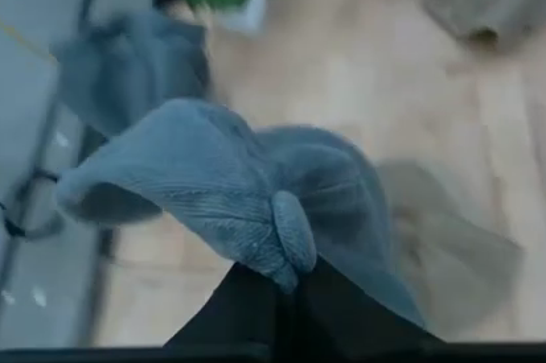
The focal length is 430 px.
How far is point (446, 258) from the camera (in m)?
0.445
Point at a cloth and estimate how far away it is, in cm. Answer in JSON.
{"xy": [134, 65], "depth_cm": 52.8}
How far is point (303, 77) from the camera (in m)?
0.623
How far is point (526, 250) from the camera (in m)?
0.438
